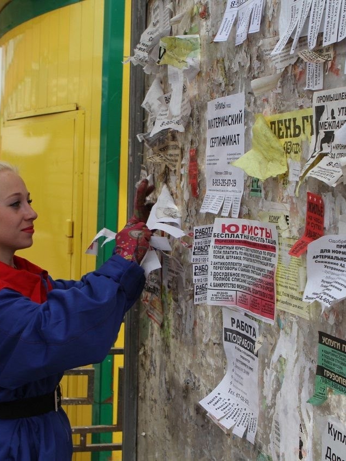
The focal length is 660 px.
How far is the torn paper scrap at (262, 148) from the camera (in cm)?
151.3
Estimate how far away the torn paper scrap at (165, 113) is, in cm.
208.8
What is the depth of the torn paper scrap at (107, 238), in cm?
233.8
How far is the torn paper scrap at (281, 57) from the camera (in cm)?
146.4
